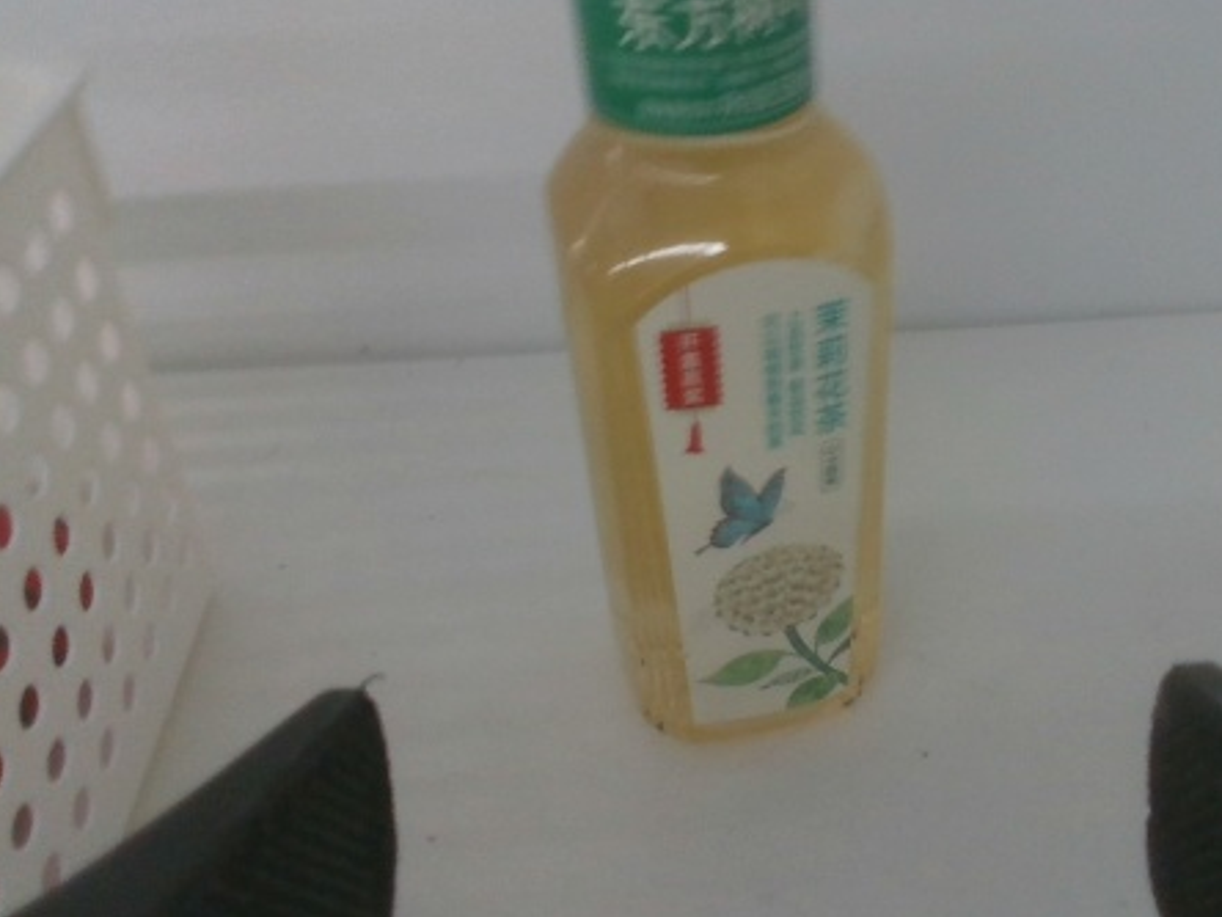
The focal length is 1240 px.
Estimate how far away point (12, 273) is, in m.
0.237
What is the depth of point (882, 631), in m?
0.321
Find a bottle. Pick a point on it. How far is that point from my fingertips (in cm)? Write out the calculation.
Where the fingertips would meet: pixel (772, 774), depth ≈ 11.9 cm
Bottle: pixel (727, 425), depth ≈ 23.0 cm
Forward = object depth − fingertip depth = 23.0 − 11.9 = 11.1 cm
Right of the fingertips ≈ -0.4 cm
Down from the fingertips ≈ -3.6 cm
Distance = √(forward² + right² + down²) = √(11.1² + (-0.4)² + (-3.6)²) = 11.7 cm
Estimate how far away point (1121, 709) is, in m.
0.300
